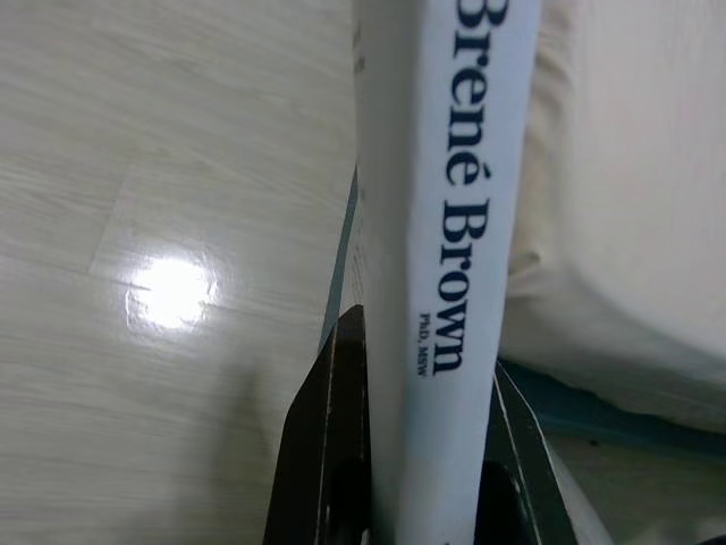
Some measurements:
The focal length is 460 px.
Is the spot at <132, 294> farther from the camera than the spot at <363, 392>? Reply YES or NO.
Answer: YES
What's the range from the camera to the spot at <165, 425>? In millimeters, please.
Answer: 569 mm, roughly.
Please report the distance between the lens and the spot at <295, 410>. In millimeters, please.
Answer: The spot at <295, 410> sits about 69 mm away.
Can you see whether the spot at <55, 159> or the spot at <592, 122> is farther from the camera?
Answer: The spot at <55, 159>, it's more distant.
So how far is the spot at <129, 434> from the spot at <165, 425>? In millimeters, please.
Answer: It's about 40 mm.
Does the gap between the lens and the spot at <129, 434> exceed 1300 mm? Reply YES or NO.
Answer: NO
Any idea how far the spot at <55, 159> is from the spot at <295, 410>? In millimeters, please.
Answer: Roughly 710 mm in a straight line.
